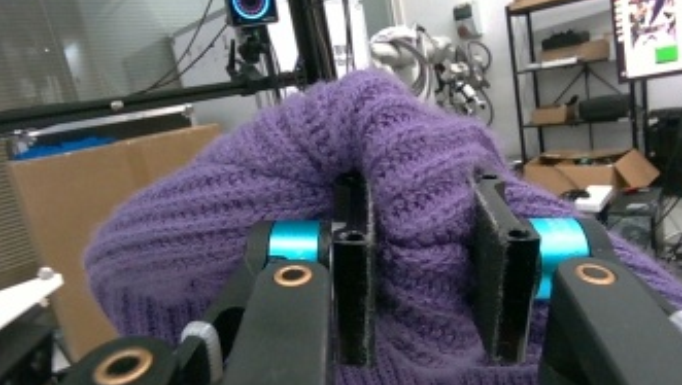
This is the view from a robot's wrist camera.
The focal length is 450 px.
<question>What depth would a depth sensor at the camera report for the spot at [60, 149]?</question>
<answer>168 cm.</answer>
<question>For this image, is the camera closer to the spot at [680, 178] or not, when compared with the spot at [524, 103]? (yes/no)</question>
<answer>Yes.</answer>
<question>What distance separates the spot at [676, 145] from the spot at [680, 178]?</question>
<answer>19 cm.</answer>
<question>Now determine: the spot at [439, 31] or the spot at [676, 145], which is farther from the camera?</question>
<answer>The spot at [439, 31].</answer>
